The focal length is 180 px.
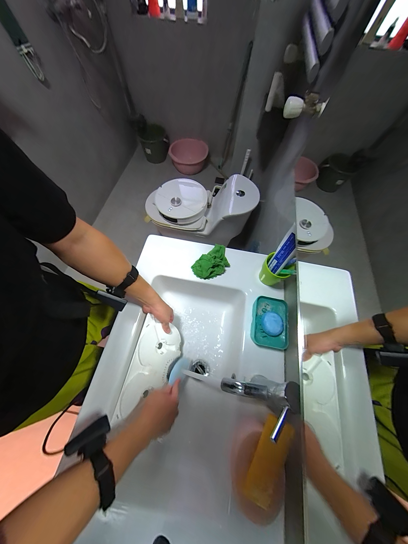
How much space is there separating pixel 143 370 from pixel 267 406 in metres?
0.330

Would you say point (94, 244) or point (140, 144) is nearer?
point (94, 244)

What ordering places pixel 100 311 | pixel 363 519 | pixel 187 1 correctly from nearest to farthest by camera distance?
pixel 363 519 < pixel 100 311 < pixel 187 1

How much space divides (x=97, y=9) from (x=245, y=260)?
1671 mm

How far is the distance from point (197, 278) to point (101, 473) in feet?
1.459

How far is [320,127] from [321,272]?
0.566 metres

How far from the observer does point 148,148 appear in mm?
1666

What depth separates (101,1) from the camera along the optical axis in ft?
3.609

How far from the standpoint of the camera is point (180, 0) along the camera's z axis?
1099 mm

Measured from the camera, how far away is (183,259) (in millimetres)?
606

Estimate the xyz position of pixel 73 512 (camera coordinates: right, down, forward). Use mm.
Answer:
(-178, 328, 243)

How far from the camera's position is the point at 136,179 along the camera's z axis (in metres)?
1.777

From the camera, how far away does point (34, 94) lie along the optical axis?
3.131 ft

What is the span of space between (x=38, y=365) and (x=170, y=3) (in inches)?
79.90

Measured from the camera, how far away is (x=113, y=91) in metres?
1.342

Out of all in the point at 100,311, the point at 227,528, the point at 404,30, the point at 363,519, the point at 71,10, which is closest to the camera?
the point at 363,519

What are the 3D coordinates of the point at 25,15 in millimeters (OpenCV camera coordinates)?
(-836, -1202, 838)

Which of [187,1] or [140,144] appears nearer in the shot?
[187,1]

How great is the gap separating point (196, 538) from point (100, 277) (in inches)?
21.81

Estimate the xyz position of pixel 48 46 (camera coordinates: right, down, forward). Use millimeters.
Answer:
(-811, -1178, 933)

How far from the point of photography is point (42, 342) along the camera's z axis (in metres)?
0.321

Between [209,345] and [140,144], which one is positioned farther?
[140,144]

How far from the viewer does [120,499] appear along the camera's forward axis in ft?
1.218
